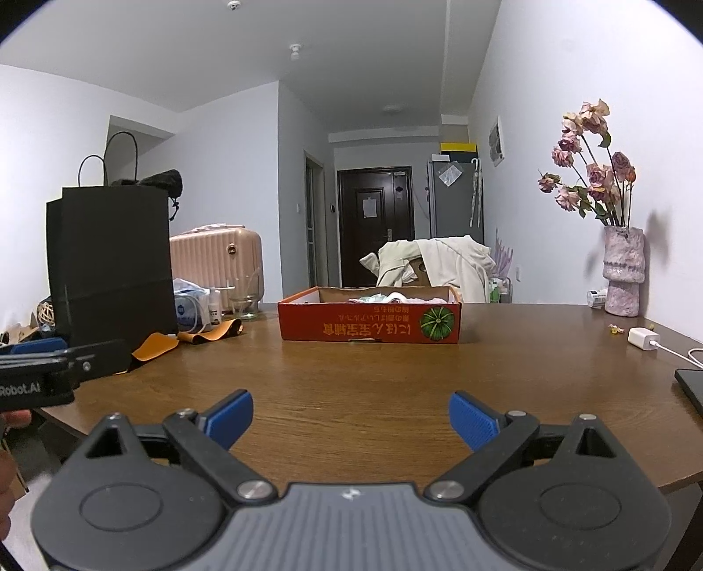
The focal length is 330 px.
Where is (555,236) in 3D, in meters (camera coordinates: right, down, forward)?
(0.965, -0.384, 1.307)

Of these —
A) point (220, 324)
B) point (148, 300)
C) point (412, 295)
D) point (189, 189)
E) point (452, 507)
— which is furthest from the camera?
point (189, 189)

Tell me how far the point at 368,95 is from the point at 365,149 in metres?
1.523

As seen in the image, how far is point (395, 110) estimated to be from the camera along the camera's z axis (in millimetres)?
3632

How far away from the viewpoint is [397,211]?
4.861 m

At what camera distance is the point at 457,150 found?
301.9 cm

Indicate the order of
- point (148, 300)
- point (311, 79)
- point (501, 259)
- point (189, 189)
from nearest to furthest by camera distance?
1. point (148, 300)
2. point (501, 259)
3. point (311, 79)
4. point (189, 189)

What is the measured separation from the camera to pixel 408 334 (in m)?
0.551

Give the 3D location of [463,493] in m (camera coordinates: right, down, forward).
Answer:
(0.022, 0.035, 0.055)

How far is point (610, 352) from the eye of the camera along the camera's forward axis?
429 millimetres

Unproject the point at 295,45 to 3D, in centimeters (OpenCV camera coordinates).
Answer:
(-48.8, -229.4, 200.8)

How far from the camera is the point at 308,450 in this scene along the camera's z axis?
0.266 meters

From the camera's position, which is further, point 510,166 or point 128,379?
point 510,166

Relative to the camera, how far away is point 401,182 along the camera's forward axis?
4.738 metres

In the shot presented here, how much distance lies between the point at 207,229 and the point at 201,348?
1.577ft

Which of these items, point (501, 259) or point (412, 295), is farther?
point (501, 259)

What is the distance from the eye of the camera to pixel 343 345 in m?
0.559

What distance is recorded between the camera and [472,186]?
299.3 cm

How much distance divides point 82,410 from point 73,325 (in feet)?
0.620

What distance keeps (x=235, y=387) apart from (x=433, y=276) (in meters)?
1.146

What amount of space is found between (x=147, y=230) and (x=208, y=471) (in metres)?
0.646

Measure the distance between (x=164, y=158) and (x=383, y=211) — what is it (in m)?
3.288

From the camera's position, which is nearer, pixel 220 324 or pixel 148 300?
pixel 148 300
